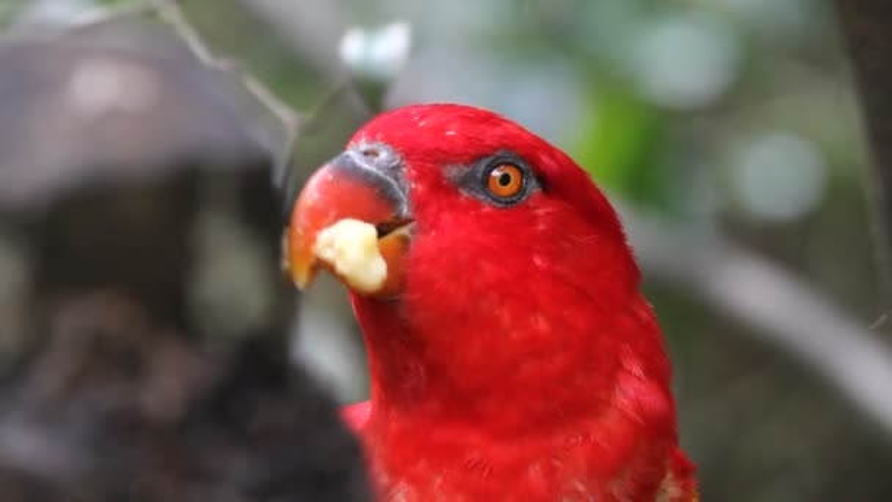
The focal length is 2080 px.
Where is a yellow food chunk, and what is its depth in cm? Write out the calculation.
Position in the image: (352, 254)
Edges: (329, 226), (380, 288)
Apparent size = √((380 - 329)² + (288 - 226)²) = 80 px
Actual size ≈ 1.4 cm
Distance = focal length × actual size / apparent size = 2080 × 1.4 / 80 = 36.4 cm
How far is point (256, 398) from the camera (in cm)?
27.8
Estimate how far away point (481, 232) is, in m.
0.377
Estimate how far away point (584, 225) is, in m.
0.391
